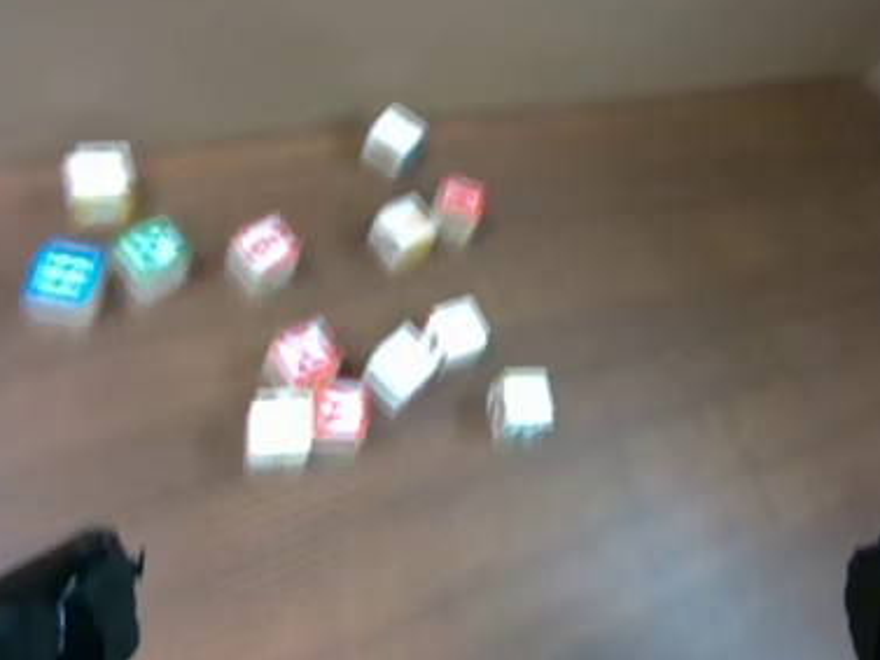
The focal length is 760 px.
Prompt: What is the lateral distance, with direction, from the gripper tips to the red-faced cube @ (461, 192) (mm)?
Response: Something like 32 millimeters left.

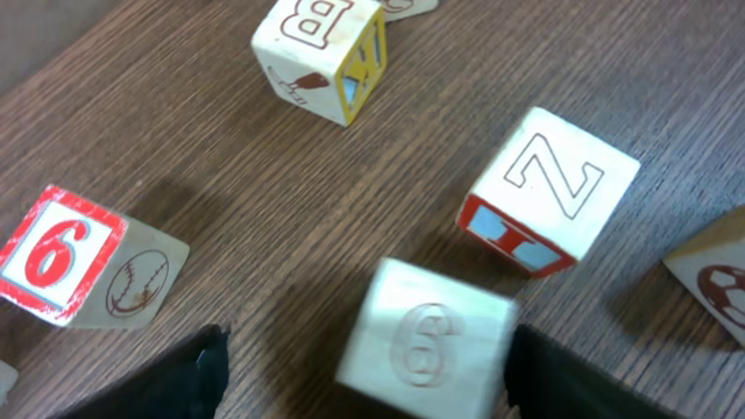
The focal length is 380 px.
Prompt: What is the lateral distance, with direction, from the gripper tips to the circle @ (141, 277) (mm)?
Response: Something like 66 millimeters left.

